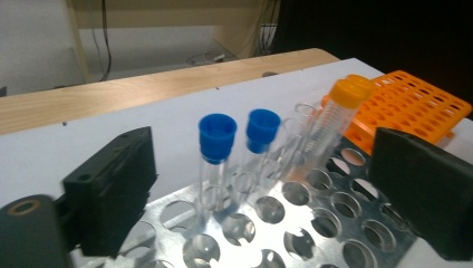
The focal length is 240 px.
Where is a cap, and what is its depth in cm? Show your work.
Pixel: (218, 125)
Opposite edges: (217, 114), (217, 163)
Apparent size = 163 − 114 = 49 px
Actual size ≈ 2.1 cm
Distance from the camera = focal length × actual size ÷ apparent size = 240 × 2.1 ÷ 49 = 10.3 cm
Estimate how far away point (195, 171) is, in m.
0.246
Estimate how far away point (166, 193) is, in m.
0.220
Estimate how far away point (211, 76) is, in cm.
43.6
